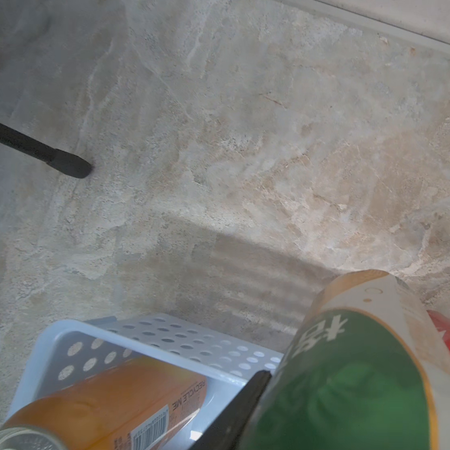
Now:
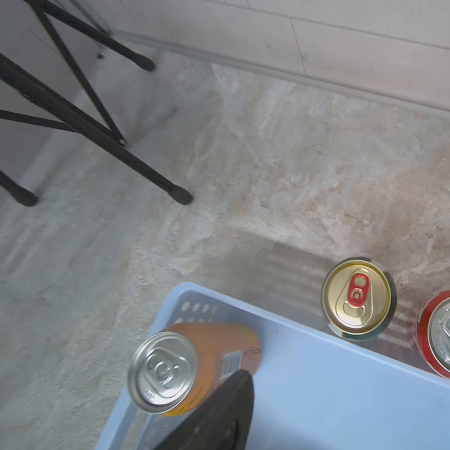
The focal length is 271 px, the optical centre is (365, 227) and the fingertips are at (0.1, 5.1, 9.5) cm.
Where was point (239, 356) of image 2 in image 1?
[163, 415]
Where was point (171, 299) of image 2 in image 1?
[47, 346]
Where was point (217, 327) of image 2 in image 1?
[125, 381]
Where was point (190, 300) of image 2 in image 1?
[81, 340]
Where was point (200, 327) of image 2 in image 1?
[87, 397]
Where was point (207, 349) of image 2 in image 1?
[94, 440]
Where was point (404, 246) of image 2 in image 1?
[392, 240]
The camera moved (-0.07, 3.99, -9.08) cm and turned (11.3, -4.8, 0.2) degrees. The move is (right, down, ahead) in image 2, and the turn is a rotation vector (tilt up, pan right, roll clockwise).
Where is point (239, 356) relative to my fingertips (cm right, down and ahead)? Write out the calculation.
In image 1: (163, 415)
Lens distortion: small
Corrected for the turn = (163, 415) rotated by (-11.3, 4.8, -0.2) degrees = (166, 492)
Shift in y = 492 − 356 = 136 px
Pixels from centre = 492 − 227 = 265 px
Depth = (focal length × move down − pixels from centre × move ahead) ÷ shift = (271 × 3.99 − 265 × (-9.08)) ÷ 136 = (1081.29 − (-2406.2)) ÷ 136 = 3487.49 ÷ 136 = 25.6 cm
Right of the camera ≈ -11.9 cm
Down from the camera ≈ 11.3 cm
From the fingertips = (right, down, depth) − fingertips = (-11.9, 11.3, 25.6) − (0.1, 5.1, 9.5) = (-12.0, 6.2, 16.1) cm
Is that point where the fingertips would close? no
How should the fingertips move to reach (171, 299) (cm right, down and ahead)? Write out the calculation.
In image 1: (47, 346)
Lens distortion: small
Corrected for the turn = (47, 346) rotated by (-11.3, 4.8, -0.2) degrees = (67, 402)
Shift in x = 67 − 171 = -104 px
Pixels from centre = 67 − 365 = -298 px
Depth = (focal length × move right − pixels from centre × move ahead) ÷ shift = (271 × (-0.07) − (-298) × (-9.08)) ÷ (-104) = (-18.97 − 2705.84) ÷ (-104) = -2724.81 ÷ (-104) = 26.2 cm
Right of the camera ≈ -18.7 cm
Down from the camera ≈ 6.4 cm
From the fingertips = (right, down, depth) − fingertips = (-18.7, 6.4, 26.2) − (0.1, 5.1, 9.5) = (-18.8, 1.3, 16.7) cm
Is that point where the fingertips would close? no
